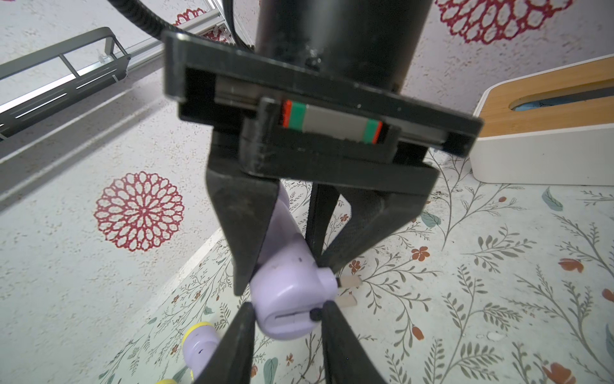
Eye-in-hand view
> depth of the surface at x=450, y=349
0.171 m or so.
> The surface at x=531, y=158 farther than the flashlight at x=288, y=292 by?
Just about 0.124 m.
> Range to the surface at x=541, y=76?
About 0.248 m from the camera.
> I need the actual distance from the flashlight at x=288, y=292 to the surface at x=531, y=158, not the on-screen one.
About 0.276 m, straight-line.
> Say which is nearer to the lens: the surface at x=546, y=303 or the surface at x=153, y=51.
That's the surface at x=546, y=303.
> What distance is there between the surface at x=296, y=247 and the surface at x=546, y=303?
About 0.203 m apart.
